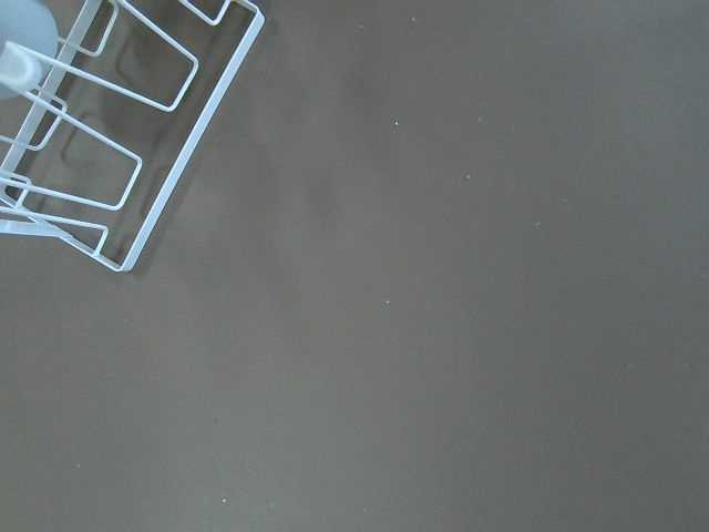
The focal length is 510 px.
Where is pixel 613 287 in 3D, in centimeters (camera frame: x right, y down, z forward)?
(18.3, 1.4, 36.3)

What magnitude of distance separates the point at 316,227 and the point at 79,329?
8.28 inches

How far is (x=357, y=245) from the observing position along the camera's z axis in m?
0.384

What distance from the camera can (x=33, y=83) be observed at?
0.253 meters

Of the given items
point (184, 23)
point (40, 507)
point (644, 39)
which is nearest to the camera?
point (644, 39)

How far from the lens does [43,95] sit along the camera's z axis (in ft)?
1.320

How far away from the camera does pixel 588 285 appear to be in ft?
1.197

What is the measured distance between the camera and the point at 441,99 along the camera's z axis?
0.375 metres

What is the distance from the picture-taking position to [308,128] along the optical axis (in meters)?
0.387

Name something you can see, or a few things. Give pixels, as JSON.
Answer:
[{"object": "wire rack", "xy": [99, 133]}]

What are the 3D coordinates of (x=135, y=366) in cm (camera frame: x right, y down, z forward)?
(-17.3, 7.8, 40.7)

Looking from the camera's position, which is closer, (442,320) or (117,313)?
(442,320)

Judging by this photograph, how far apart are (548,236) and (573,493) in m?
0.186

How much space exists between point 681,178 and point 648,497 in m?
0.225

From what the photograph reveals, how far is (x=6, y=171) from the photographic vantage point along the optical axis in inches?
15.92

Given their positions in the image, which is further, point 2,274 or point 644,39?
point 2,274

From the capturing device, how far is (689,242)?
1.170ft

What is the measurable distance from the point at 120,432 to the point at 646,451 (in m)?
0.397
